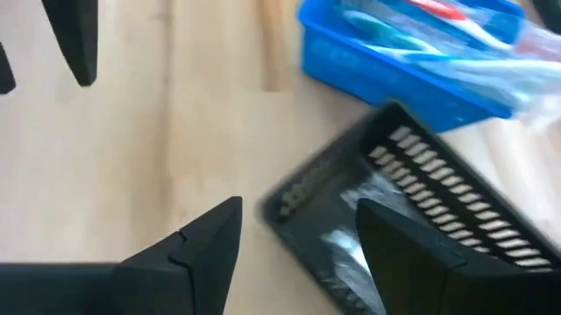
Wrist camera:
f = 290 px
Is a small rightward camera yaw a good way to centre the red label @ (x=449, y=12)?
yes
If each half of the frame held a separate inventory, which half's inventory, left or right, would contain the red label @ (x=449, y=12)?
right
